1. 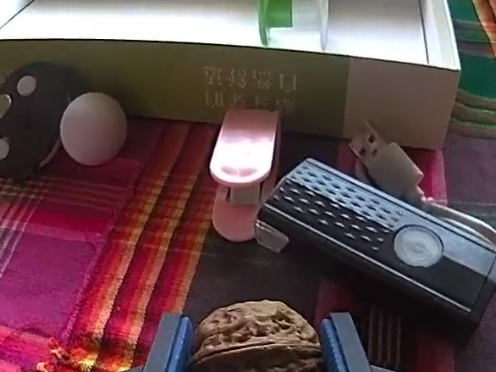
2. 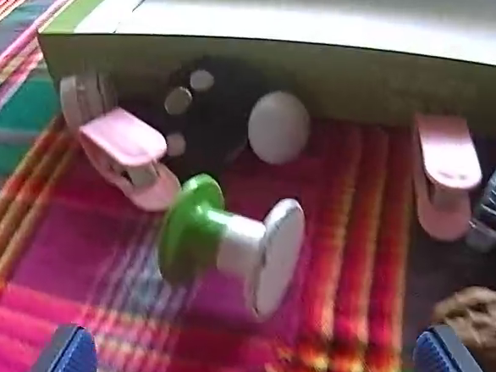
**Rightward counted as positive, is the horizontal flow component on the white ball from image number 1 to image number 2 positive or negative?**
Positive

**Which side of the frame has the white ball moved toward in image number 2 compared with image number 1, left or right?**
Right

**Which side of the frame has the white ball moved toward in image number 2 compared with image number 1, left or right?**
Right

